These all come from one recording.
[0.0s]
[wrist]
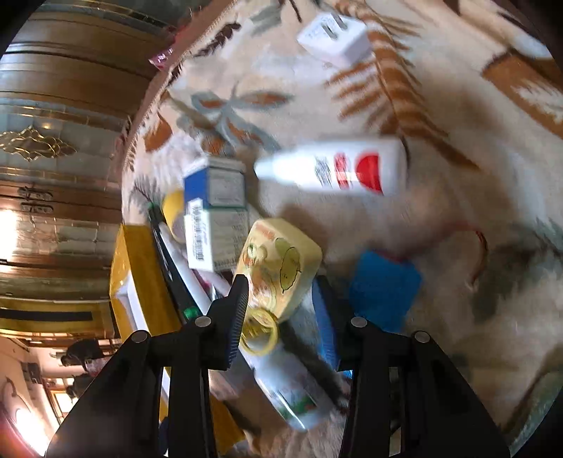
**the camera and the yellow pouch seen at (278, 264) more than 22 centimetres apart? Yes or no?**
no

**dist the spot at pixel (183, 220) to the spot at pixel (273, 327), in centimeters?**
Roughly 10.6 centimetres in a straight line.

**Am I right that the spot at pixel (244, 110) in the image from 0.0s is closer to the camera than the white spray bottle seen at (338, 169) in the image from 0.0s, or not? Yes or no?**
no

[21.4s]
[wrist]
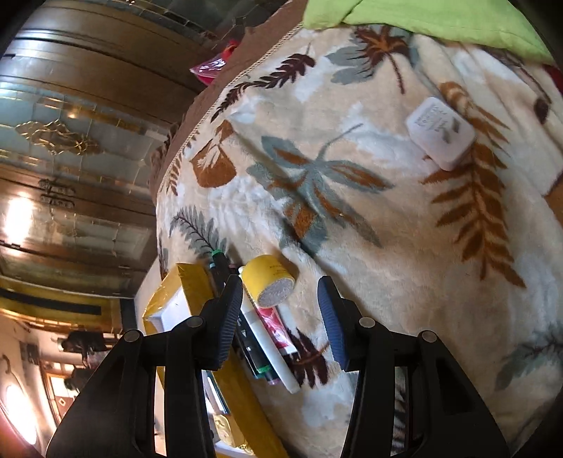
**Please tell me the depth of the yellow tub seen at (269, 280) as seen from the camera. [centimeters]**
Approximately 17.1 centimetres.

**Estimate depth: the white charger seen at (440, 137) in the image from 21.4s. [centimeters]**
Estimated at 10.9 centimetres.

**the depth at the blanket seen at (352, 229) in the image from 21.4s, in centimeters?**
Approximately 16.5 centimetres.

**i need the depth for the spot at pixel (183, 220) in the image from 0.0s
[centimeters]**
16.0 centimetres or so.

